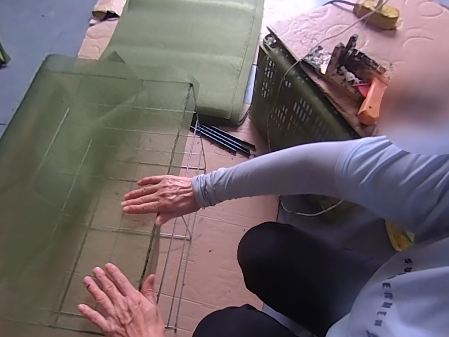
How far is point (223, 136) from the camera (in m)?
1.015
